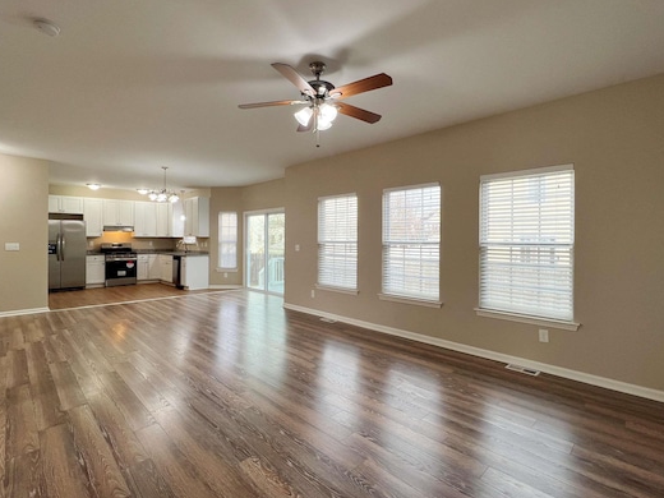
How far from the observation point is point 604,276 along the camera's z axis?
3030 millimetres

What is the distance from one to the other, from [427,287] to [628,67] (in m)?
2.83

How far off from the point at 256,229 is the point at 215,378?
5729 mm

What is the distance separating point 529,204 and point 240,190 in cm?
701

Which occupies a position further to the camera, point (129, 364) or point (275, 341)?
point (275, 341)

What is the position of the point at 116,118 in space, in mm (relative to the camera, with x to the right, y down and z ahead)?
(-2436, -1486, 3707)

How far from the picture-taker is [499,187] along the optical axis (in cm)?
367

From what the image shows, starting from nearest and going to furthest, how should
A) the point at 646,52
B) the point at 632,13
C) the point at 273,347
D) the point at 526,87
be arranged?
the point at 632,13
the point at 646,52
the point at 526,87
the point at 273,347

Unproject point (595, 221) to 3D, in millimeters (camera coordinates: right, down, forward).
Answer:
(2410, -256, 3058)

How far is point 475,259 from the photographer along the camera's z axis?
3.84 metres

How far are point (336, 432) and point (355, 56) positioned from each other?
270cm

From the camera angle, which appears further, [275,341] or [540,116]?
[275,341]

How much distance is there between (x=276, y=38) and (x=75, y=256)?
8352mm

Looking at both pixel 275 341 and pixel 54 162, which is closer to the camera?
pixel 275 341

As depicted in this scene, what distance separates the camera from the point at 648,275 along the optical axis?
9.31 feet

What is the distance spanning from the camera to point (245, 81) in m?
2.82

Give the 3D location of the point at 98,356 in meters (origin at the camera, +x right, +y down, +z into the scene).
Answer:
(-2.56, 1.18, 3.67)

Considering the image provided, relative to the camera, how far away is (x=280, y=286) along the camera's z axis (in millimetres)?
8129

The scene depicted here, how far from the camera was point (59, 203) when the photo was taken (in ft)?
26.7

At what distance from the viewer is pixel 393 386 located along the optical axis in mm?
3045

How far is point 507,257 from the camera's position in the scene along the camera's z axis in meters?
3.63

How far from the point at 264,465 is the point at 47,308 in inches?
239

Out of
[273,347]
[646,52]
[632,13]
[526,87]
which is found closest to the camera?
[632,13]
